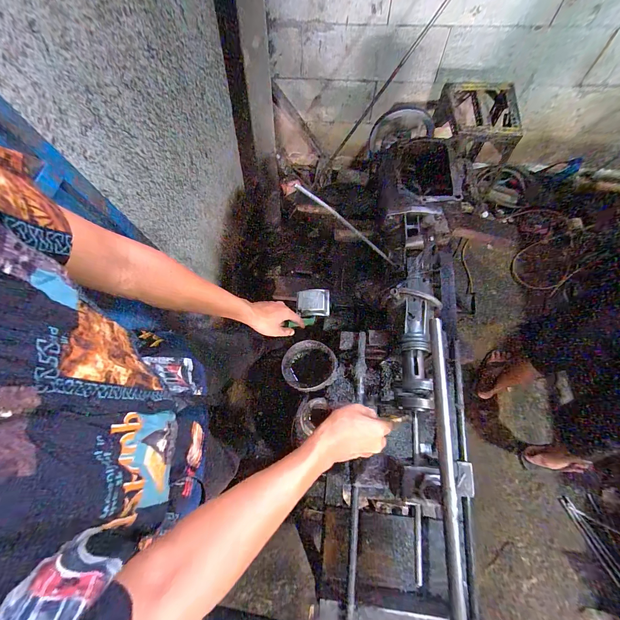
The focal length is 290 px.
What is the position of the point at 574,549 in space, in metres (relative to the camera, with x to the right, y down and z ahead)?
(1.014, 0.917, 1.102)

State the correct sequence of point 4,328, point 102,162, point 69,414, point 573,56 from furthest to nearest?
1. point 573,56
2. point 102,162
3. point 69,414
4. point 4,328

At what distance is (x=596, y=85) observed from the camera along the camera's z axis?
3.866ft

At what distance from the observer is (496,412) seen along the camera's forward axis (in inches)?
49.51

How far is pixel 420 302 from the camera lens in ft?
1.944

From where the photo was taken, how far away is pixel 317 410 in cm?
65.2

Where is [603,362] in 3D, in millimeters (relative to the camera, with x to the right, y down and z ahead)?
(1162, 210, 1139)

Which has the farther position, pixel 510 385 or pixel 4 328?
pixel 510 385

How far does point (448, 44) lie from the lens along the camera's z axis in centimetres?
108.3

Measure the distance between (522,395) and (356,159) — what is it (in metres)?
1.382

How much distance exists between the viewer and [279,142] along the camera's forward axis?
1606 millimetres

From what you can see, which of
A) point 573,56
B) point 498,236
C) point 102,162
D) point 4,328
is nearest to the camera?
point 4,328

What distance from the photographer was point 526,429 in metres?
1.197

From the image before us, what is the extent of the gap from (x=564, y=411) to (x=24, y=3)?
6.273 ft

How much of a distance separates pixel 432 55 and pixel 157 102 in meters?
1.038

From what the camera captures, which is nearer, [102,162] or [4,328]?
[4,328]

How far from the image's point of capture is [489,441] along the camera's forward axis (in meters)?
1.221

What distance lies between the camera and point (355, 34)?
1.114 meters

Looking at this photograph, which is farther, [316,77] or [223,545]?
[316,77]

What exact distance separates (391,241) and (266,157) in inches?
44.86

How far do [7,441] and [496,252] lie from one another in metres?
1.833

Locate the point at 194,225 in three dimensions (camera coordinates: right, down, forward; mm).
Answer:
(-444, -326, 1108)

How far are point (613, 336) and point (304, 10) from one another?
1.764 m
